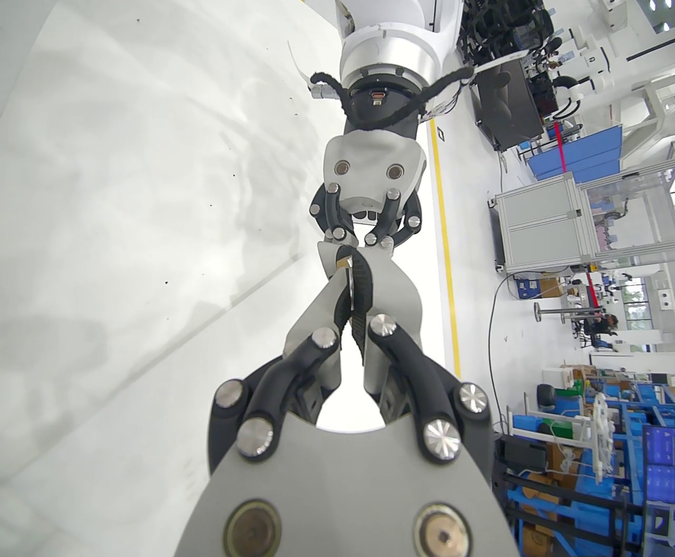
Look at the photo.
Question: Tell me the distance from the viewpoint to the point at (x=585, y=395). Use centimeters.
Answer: 391.1 cm

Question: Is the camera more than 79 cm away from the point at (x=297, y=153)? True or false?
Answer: false

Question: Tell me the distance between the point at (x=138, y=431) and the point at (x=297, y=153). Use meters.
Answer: 0.339 m

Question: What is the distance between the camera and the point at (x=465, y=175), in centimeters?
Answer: 263.0 cm

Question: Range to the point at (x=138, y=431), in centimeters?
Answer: 18.1 cm

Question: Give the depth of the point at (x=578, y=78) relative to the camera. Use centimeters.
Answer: 263.8 cm

